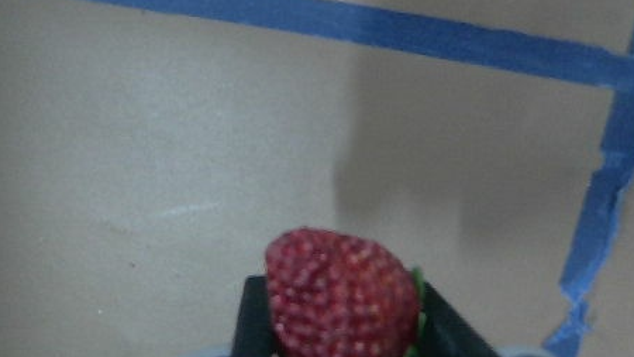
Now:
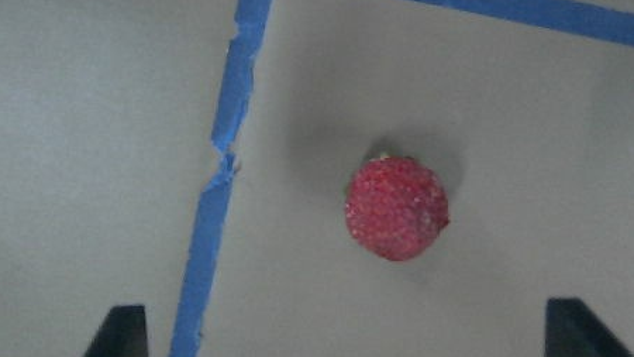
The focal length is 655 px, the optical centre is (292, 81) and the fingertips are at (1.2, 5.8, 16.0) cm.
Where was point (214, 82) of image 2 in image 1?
[569, 220]
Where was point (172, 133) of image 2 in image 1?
[512, 277]
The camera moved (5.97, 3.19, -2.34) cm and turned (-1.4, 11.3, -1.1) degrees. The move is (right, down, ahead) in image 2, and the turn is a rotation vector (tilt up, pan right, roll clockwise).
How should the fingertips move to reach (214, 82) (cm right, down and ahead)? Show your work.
In image 1: (569, 220)
Lens distortion: small
Without the rotation = (569, 220) rotated by (1.4, -11.3, 1.1) degrees = (423, 199)
Disparity in x = 423 - 214 = 209 px
Pixels from centre = 423 - 292 = 131 px
Depth = (focal length * move right - pixels from centre * move ahead) / disparity = (655 * 5.97 - 131 * (-2.34)) / 209 = (3910.35 - (-306.54)) / 209 = 4216.89 / 209 = 20.2 cm
Right of the camera = (x - centre x) * depth / focal length = (214 - 292) * 20.2 / 655 = -2.4 cm
Down from the camera = (y - centre y) * depth / focal length = (82 - 81) * 20.2 / 655 = 0.0 cm
From the fingertips = (right, down, depth) - fingertips = (-2.4, 0.0, 20.2) - (1.2, 5.8, 16.0) = (-3.6, -5.8, 4.2) cm
Between the fingers? no
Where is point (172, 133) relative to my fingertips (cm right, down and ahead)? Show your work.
In image 1: (512, 277)
Lens distortion: small
Without the rotation = (512, 277) rotated by (1.4, -11.3, 1.1) degrees = (371, 254)
Disparity in x = 371 - 172 = 199 px
Pixels from centre = 371 - 292 = 79 px
Depth = (focal length * move right - pixels from centre * move ahead) / disparity = (655 * 5.97 - 79 * (-2.34)) / 199 = (3910.35 - (-184.86)) / 199 = 4095.21 / 199 = 20.6 cm
Right of the camera = (x - centre x) * depth / focal length = (172 - 292) * 20.6 / 655 = -3.8 cm
Down from the camera = (y - centre y) * depth / focal length = (133 - 81) * 20.6 / 655 = 1.6 cm
From the fingertips = (right, down, depth) - fingertips = (-3.8, 1.6, 20.6) - (1.2, 5.8, 16.0) = (-5.0, -4.2, 4.6) cm
Between the fingers? no
